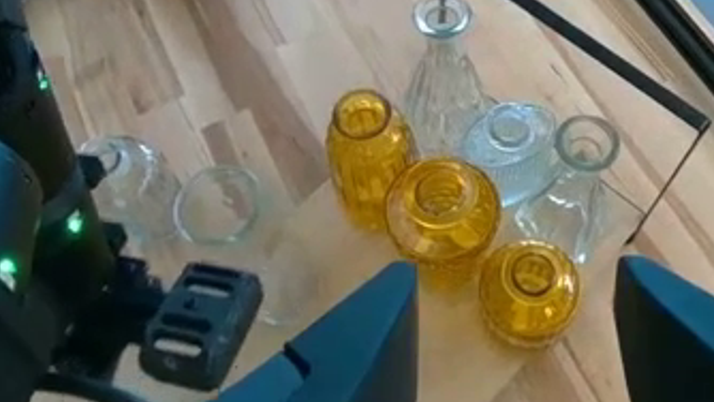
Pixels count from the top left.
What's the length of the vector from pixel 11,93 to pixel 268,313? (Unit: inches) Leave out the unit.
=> 11.8
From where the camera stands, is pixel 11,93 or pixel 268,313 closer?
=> pixel 11,93
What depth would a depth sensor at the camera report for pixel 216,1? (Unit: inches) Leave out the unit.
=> 26.5
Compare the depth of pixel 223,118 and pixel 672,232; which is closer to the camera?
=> pixel 672,232
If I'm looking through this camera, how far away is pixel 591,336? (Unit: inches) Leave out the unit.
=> 19.9
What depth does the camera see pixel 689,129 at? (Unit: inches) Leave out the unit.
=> 22.0
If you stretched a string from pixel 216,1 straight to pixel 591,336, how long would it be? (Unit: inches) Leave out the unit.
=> 17.9
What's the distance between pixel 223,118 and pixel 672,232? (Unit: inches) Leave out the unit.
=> 15.3
